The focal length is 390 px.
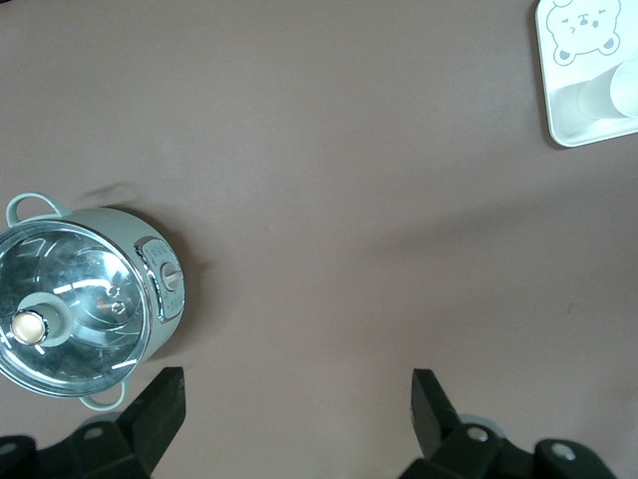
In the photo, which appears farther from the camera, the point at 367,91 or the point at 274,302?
the point at 274,302

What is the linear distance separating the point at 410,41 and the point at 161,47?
36.6 cm

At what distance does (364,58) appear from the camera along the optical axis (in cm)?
56.4

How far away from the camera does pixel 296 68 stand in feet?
1.866

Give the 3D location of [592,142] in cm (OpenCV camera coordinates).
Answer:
(40.1, -15.1, 56.7)

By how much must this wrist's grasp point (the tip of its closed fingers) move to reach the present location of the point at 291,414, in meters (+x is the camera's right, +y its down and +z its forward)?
(-0.042, 0.232, 0.500)

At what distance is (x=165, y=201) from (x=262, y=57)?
0.866ft

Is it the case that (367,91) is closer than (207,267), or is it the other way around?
(367,91)

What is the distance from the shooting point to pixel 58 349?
52.6 cm

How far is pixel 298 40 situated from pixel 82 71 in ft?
1.079

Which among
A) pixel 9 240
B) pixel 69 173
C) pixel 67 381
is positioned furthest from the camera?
pixel 69 173

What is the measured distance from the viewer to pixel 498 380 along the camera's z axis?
25.33 inches

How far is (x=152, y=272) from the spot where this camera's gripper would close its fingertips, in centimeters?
40.6

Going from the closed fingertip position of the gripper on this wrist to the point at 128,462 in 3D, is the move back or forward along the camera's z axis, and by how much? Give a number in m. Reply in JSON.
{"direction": "back", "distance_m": 0.078}

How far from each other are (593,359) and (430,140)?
453mm

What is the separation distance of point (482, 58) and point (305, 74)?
0.855 feet

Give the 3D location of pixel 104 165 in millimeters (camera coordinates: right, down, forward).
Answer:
(-340, -123, 599)

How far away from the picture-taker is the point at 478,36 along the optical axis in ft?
1.822

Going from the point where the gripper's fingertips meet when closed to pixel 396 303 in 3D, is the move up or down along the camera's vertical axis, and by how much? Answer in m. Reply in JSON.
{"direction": "down", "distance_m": 0.035}

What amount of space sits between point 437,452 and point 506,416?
671 mm

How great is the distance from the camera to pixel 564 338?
0.629 m

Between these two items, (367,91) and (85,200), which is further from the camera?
(85,200)

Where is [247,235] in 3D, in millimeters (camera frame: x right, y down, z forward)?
(-118, -14, 613)

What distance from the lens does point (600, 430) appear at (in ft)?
2.146

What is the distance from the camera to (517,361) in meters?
0.637

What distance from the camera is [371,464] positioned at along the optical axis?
67.6 cm

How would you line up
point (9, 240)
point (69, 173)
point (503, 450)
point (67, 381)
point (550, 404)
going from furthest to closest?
1. point (550, 404)
2. point (69, 173)
3. point (67, 381)
4. point (9, 240)
5. point (503, 450)
